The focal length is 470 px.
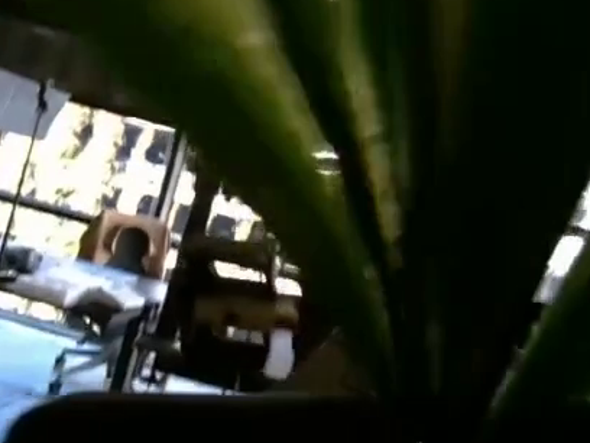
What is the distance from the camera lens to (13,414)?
2534mm

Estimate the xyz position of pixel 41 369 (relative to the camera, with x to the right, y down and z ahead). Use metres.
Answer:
(-1.537, 0.910, 3.087)

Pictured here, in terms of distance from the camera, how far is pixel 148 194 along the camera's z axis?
11.701 ft

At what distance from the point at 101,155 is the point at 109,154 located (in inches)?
2.04

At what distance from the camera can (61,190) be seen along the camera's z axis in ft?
11.803

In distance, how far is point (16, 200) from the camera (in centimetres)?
355.3

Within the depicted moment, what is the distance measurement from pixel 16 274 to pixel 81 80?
195.1 cm

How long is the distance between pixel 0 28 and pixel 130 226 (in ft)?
5.453

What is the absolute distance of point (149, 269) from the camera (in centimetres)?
342.0

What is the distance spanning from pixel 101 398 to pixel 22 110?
12.203 feet

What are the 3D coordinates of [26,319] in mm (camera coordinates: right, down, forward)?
(-1917, 706, 3656)

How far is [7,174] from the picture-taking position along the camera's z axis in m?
3.588

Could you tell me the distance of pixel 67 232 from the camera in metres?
3.583

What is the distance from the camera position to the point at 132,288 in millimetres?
2204

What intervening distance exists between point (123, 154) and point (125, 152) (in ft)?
0.048

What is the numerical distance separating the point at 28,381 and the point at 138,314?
132.3 centimetres

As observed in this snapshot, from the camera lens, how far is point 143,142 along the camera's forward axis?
11.701ft

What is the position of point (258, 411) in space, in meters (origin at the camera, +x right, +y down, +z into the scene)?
(-0.003, 0.014, 0.035)
